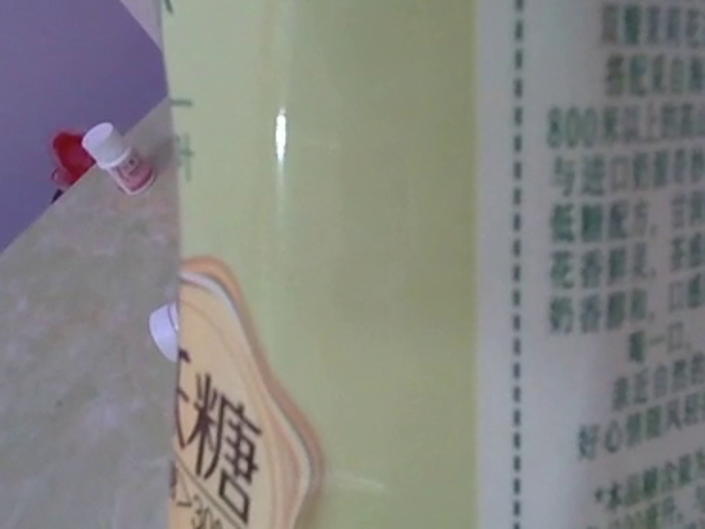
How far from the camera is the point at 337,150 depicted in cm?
5.2

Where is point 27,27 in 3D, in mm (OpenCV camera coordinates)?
(-264, -194, 630)

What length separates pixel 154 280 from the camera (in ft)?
1.658

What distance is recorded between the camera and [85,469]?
1.406 feet

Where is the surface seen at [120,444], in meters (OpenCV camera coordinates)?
(-0.130, 0.102, 0.428)

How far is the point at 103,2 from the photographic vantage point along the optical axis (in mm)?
661

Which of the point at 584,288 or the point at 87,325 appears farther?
the point at 87,325

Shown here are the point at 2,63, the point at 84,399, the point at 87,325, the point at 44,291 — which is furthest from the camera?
the point at 2,63

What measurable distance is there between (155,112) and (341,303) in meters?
0.626

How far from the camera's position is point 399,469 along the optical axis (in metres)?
0.052

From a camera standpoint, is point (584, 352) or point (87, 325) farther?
point (87, 325)

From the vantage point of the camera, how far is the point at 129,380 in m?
0.458

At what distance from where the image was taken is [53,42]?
648mm

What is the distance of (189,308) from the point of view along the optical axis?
63mm

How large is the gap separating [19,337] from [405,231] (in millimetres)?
534

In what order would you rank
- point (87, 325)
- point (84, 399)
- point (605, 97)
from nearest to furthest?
point (605, 97) < point (84, 399) < point (87, 325)

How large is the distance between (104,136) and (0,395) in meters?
0.190

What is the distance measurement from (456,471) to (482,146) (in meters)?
0.023

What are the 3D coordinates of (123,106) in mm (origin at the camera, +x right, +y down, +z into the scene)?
(-210, -146, 705)

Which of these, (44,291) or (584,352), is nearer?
(584,352)

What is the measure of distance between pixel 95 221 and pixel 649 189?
568 mm

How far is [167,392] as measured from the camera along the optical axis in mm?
438
